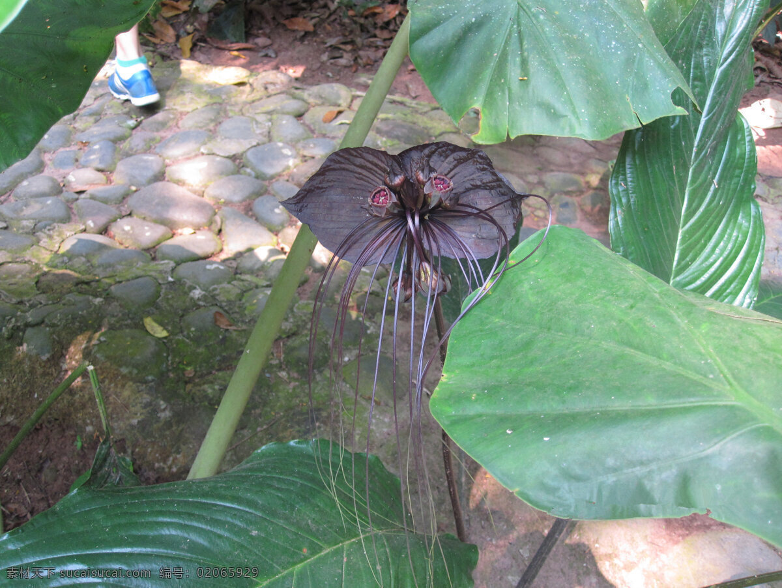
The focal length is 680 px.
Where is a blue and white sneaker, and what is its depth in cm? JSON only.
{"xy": [134, 87], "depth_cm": 303.0}
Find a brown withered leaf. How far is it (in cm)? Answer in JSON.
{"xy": [230, 44], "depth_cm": 369.9}
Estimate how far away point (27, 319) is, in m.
1.974
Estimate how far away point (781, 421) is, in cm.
108.6
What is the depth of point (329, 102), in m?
3.310
